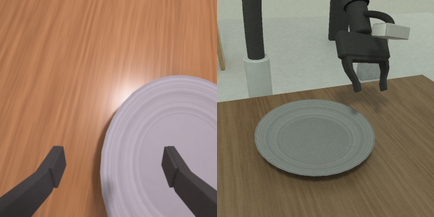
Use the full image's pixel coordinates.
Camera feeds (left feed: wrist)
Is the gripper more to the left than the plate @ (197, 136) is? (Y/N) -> Y.
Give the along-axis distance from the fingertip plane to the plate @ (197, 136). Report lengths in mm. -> Approx. 105 millimeters.
